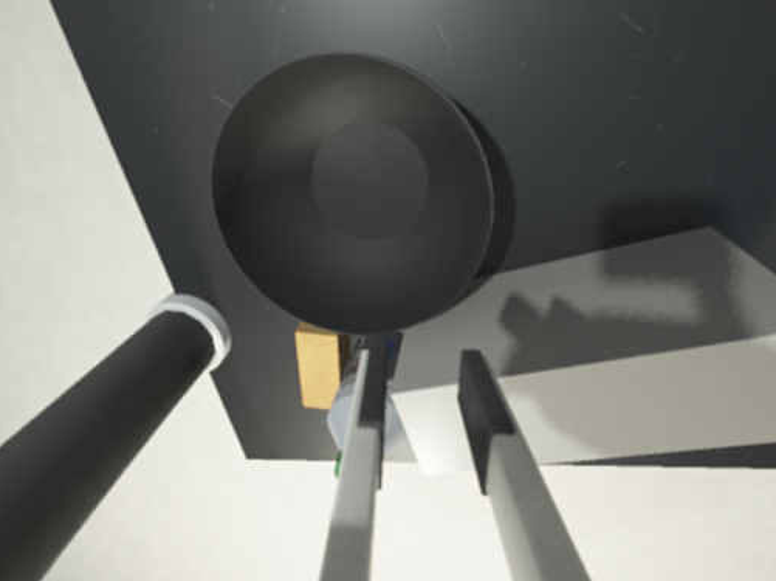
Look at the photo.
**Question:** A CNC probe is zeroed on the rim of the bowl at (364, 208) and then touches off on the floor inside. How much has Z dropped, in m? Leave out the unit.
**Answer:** 0.082

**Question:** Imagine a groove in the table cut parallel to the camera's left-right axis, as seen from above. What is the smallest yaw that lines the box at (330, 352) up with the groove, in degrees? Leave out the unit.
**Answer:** 89

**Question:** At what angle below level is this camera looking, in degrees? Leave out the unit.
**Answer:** 61

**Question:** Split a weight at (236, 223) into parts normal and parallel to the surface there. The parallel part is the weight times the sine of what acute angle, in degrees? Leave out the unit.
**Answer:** 82

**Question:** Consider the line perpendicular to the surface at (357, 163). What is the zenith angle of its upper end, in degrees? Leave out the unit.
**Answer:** 0

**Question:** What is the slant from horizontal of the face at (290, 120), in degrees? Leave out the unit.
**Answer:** 45

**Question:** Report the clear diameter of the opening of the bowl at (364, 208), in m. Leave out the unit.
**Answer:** 0.196

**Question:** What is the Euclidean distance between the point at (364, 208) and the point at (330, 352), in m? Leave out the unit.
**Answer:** 0.134

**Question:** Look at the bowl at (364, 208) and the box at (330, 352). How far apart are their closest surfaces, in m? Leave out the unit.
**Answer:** 0.032

